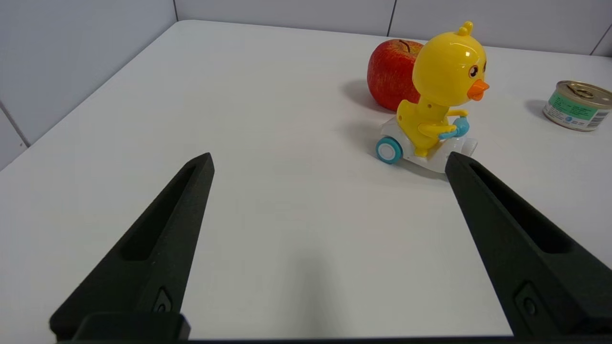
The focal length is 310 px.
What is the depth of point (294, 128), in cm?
33.1
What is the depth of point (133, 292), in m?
0.07
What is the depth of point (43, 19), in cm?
28.6
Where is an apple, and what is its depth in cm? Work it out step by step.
Pixel: (394, 55)
Edge pixels: (391, 109), (396, 39)
Size in pixels = √((396 - 391)² + (109 - 39)²) = 70 px
Real size ≈ 7.8 cm
Distance from the camera = focal length × real size / size in pixels = 310 × 7.8 / 70 = 34.5 cm
